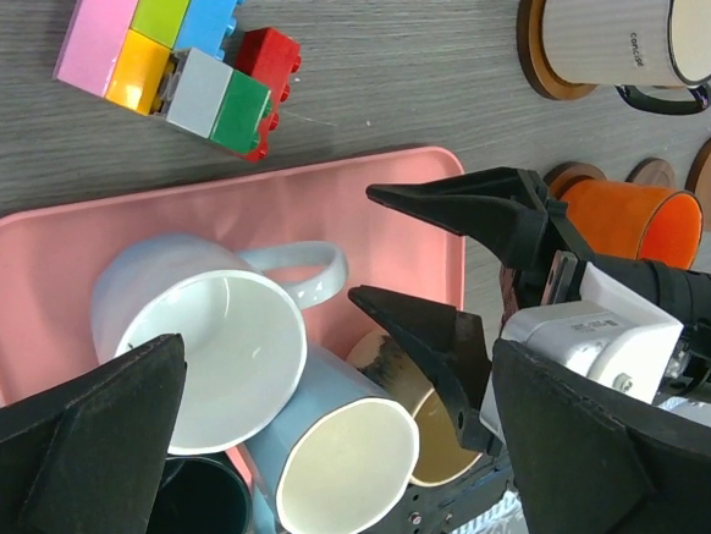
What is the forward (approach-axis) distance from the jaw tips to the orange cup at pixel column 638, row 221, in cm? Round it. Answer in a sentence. Only counting the approach direction, the orange cup at pixel column 638, row 221 is forward of the fingertip plane by 19 centimeters.
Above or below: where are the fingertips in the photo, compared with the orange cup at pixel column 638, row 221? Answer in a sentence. In the photo, the fingertips are below the orange cup at pixel column 638, row 221.
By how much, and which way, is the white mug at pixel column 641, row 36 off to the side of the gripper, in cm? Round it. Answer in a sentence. The left-right offset of the white mug at pixel column 641, row 36 with respect to the end effector is 18 centimeters to the right.
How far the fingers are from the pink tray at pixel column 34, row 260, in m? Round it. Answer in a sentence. Right now, the pink tray at pixel column 34, row 260 is 0.19 meters from the gripper tips.
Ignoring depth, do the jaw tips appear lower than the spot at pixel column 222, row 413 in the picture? No.
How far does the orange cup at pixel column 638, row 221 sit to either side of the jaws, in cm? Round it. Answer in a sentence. Relative to the jaws, the side-to-side position of the orange cup at pixel column 638, row 221 is 21 centimeters to the right.
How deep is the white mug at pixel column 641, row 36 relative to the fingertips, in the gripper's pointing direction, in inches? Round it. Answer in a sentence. Along where the gripper points, the separation between its tips and the white mug at pixel column 641, row 36 is 9 inches.
